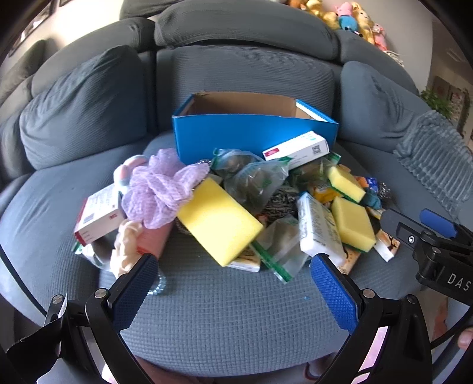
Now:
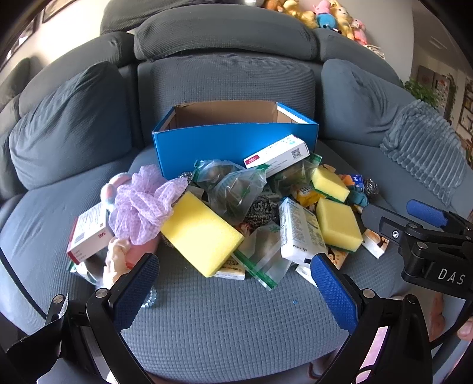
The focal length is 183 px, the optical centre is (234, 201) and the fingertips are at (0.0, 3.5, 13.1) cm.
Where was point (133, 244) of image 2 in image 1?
[146, 227]
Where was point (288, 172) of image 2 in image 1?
[307, 168]
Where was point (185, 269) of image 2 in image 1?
[198, 257]
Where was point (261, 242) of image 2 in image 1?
[279, 234]
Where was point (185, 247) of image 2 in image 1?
[202, 234]
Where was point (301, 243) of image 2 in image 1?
[320, 237]
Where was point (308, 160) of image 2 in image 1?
[326, 158]
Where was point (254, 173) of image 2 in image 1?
[277, 165]
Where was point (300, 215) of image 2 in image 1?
[318, 210]
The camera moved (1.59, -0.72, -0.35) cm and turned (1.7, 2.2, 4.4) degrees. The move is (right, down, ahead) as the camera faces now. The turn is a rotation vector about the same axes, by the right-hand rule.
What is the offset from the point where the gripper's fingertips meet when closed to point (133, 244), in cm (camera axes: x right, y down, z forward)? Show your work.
Same point in image 1: (146, 227)
Lens distortion: too large to triangulate
Depth by eye ≈ 19.6 cm
Right of the camera ≈ -12.5 cm
Down from the camera ≈ 5.2 cm
Offset = (right, down, depth) − fingertips = (-12.5, 5.2, 19.6) − (0.0, 3.5, 13.1) = (-12.5, 1.7, 6.5) cm
If I closed now, would that point be between the fingertips? no
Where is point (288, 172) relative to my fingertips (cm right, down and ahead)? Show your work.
Same point in image 1: (307, 168)
Lens distortion: small
Corrected for the turn = (307, 168) rotated by (-1.7, -2.2, -4.4) degrees = (296, 169)
Disparity in x = 296 − 288 = 8 px, too small to triangulate
Depth by eye ≈ 29.5 cm
Right of the camera ≈ 9.1 cm
Down from the camera ≈ -5.0 cm
Offset = (right, down, depth) − fingertips = (9.1, -5.0, 29.5) − (0.0, 3.5, 13.1) = (9.1, -8.5, 16.4) cm
If I closed now, would that point be between the fingertips? no
